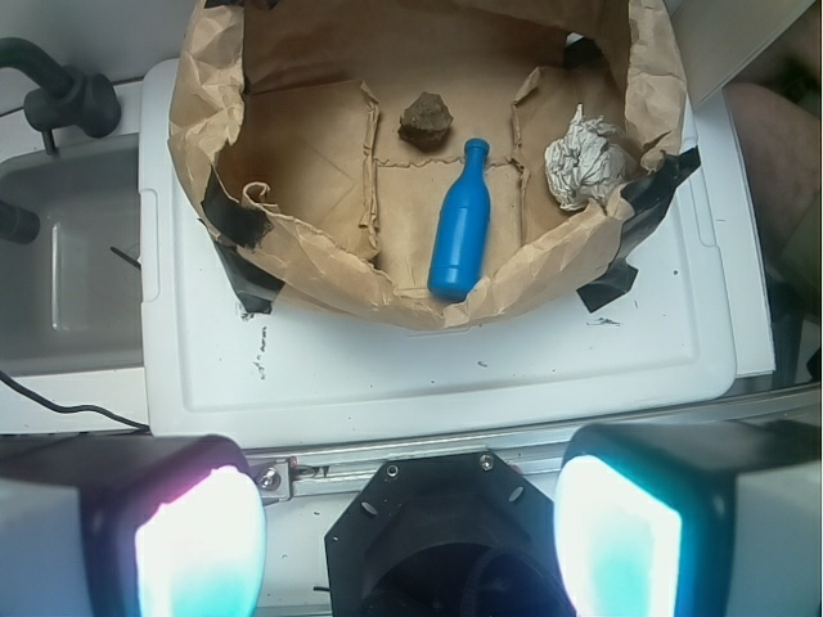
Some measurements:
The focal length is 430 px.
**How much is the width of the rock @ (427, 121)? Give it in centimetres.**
Somewhere near 3.1 centimetres.

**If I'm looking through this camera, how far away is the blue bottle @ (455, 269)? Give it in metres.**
Approximately 0.269 metres.

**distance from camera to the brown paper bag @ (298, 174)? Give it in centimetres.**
30.3 centimetres or so.

